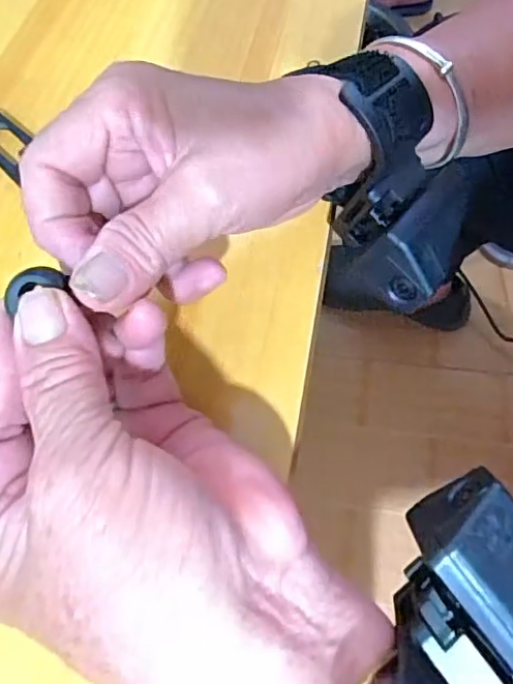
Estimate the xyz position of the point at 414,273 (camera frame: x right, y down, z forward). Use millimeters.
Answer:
(57, -25, 208)

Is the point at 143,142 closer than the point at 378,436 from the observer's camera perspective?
Yes

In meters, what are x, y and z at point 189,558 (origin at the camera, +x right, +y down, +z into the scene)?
(-0.014, 0.046, 0.152)

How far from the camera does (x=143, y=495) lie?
0.15m

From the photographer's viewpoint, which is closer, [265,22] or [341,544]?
[265,22]

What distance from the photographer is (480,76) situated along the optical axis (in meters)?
0.21

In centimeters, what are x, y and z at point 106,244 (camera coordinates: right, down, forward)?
(-4.3, -3.0, 17.9)

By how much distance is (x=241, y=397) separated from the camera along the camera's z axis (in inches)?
9.10

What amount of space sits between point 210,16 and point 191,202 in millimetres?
204

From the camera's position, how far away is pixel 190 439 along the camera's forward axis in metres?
0.20

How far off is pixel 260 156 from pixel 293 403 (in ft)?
0.31

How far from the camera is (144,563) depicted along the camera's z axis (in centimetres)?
15.0

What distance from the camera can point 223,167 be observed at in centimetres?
16.9

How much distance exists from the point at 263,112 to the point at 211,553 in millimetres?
120

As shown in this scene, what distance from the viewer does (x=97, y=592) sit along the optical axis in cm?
15.1

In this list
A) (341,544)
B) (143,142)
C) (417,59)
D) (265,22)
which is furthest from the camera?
(341,544)

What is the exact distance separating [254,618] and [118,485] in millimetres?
43

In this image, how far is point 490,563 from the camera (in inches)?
6.55

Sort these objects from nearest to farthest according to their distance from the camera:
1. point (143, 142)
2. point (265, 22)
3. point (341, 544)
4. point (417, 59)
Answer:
point (143, 142)
point (417, 59)
point (265, 22)
point (341, 544)

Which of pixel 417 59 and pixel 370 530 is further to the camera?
pixel 370 530

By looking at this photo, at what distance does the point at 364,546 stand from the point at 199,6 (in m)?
0.55

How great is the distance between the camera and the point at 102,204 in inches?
7.85

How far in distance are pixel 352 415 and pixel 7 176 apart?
0.52 meters
